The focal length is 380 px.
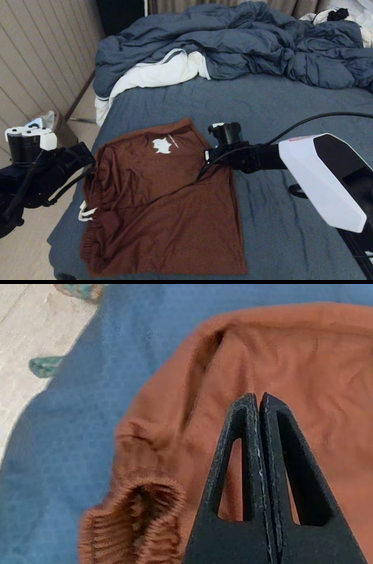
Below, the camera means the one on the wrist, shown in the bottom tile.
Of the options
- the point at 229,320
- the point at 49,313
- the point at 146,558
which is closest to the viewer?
the point at 146,558

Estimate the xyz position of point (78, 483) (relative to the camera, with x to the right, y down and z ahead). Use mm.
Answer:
(-72, 40, 262)

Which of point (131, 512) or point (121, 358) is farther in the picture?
point (121, 358)

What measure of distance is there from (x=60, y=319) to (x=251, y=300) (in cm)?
70.1

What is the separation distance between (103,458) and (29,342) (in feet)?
2.326

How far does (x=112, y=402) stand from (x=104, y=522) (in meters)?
0.095

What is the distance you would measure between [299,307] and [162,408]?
0.132 meters

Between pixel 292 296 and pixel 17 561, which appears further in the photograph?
pixel 292 296

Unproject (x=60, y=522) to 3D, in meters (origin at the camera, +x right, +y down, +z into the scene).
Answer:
(-0.082, 0.065, 0.256)

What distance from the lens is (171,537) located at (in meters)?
0.218

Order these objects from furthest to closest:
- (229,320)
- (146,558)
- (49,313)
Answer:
(49,313) → (229,320) → (146,558)

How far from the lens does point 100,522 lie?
0.723 ft

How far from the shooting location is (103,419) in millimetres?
277

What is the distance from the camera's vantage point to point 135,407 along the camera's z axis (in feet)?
0.827

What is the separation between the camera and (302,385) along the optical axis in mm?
286

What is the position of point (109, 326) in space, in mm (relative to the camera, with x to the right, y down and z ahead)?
(-63, -80, 316)

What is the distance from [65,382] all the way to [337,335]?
22.4 centimetres

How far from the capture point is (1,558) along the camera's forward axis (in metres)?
0.258

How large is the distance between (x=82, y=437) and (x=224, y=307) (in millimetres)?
153

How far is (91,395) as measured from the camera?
29.1 cm

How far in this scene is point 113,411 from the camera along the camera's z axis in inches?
10.96

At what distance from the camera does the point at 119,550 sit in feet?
0.744
